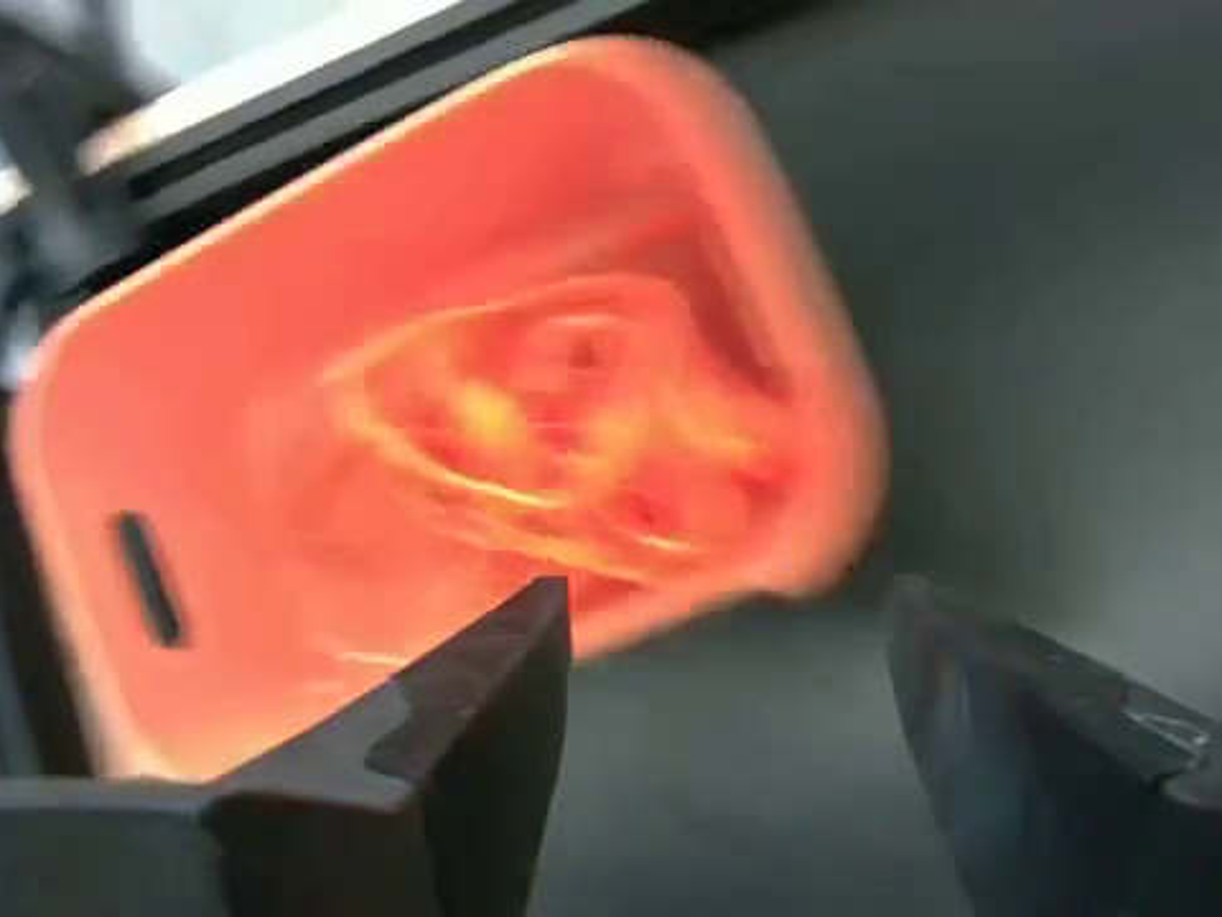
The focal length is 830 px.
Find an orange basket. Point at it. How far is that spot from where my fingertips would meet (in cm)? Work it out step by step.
Where the fingertips would meet: at (732, 611), depth ≈ 11.0 cm
Orange basket: at (487, 370), depth ≈ 18.1 cm
Forward = object depth - fingertip depth = 18.1 - 11.0 = 7.1 cm
Right of the fingertips ≈ -4.7 cm
Down from the fingertips ≈ -4.0 cm
Distance = √(forward² + right² + down²) = √(7.1² + (-4.7)² + (-4.0)²) = 9.4 cm
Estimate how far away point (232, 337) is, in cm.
18.6
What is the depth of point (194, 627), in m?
0.19
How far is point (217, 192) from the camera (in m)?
0.21
